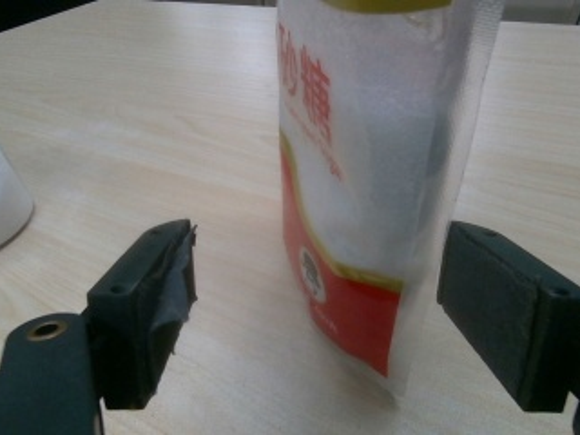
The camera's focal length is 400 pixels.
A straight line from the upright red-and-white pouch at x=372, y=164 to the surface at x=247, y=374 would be 0.111 metres long.
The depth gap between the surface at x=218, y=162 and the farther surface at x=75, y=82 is 0.129 metres.
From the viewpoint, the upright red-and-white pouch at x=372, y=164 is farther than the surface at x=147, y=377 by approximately 0.020 metres.
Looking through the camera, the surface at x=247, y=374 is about 0.162 metres away.
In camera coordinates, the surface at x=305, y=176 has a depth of 0.123 metres.
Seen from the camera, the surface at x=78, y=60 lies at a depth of 0.461 metres.
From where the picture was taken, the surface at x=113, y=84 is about 0.403 metres away.
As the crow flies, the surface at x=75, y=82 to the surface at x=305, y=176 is 0.394 metres.
